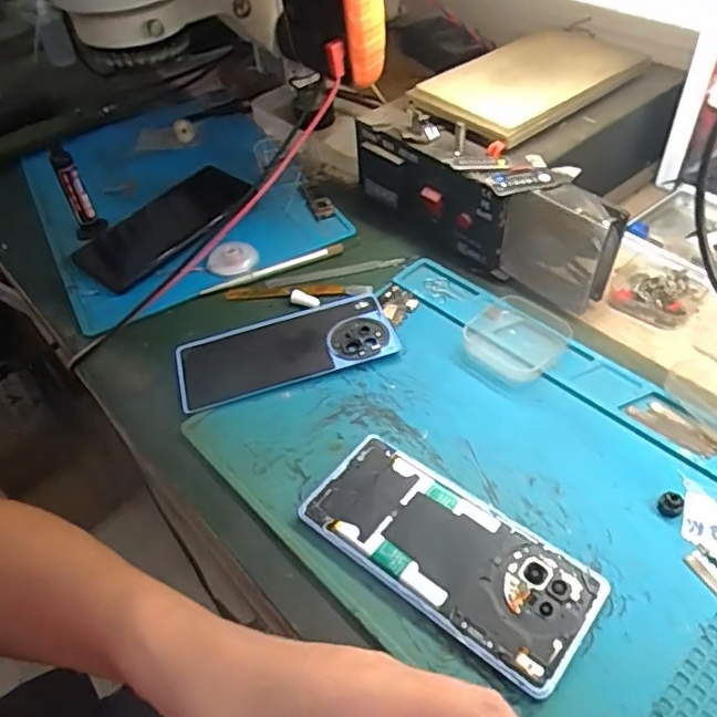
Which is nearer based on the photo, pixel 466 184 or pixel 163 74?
pixel 466 184

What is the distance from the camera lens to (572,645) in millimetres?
309

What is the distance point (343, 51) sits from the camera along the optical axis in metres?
0.448

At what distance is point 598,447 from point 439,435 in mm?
99

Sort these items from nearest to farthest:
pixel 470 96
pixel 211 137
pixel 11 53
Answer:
pixel 470 96
pixel 211 137
pixel 11 53

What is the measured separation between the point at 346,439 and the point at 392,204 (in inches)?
9.16

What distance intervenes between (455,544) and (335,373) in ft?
0.504

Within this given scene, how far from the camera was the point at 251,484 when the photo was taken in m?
0.392

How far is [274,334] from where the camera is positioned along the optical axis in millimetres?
488

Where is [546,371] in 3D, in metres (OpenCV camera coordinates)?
(0.129, 0.009, 0.429)

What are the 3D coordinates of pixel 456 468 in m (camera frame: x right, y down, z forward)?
(0.062, 0.069, 0.393)

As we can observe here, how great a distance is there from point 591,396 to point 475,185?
0.574 feet

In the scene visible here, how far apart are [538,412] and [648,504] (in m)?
0.086

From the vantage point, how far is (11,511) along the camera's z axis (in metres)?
0.356

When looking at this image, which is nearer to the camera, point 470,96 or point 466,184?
point 466,184

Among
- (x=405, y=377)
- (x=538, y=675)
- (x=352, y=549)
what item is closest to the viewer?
(x=538, y=675)

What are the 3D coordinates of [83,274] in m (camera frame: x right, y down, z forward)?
(-0.240, -0.073, 0.545)

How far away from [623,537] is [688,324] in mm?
194

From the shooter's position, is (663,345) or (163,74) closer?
(663,345)

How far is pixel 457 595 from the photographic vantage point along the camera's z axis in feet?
1.081

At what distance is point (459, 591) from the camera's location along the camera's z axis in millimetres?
331

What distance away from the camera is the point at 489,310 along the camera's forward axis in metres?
0.466

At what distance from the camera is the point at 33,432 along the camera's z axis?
47.88 inches
